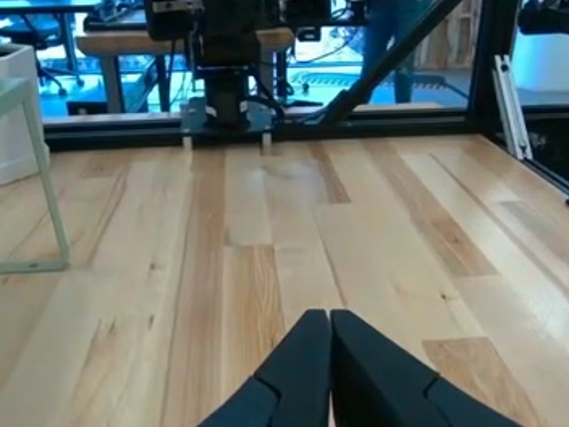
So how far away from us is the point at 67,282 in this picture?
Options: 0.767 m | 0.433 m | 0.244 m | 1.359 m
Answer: 0.433 m
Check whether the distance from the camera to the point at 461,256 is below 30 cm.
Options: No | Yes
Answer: No
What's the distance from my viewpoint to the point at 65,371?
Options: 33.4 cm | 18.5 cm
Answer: 33.4 cm
